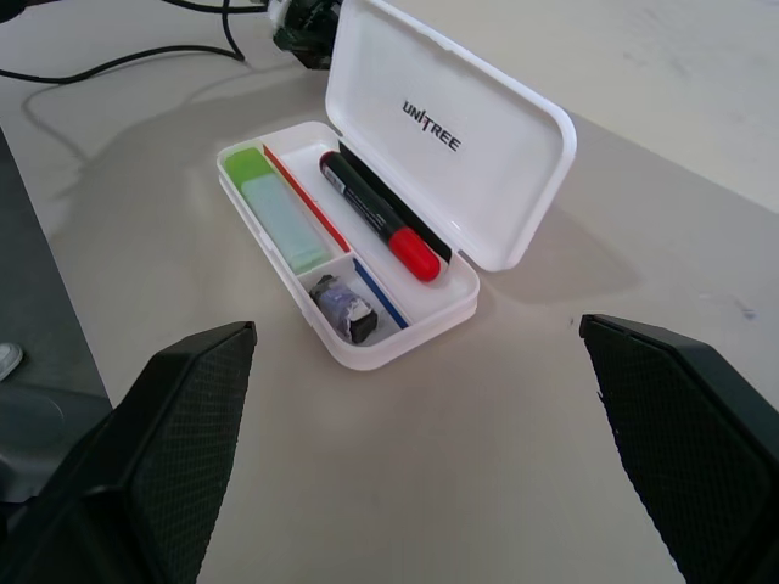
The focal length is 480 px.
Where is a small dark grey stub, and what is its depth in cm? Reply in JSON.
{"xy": [343, 305], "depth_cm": 25.3}
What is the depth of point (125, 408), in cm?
6.4
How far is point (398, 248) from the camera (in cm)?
28.4
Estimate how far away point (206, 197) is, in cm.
34.2
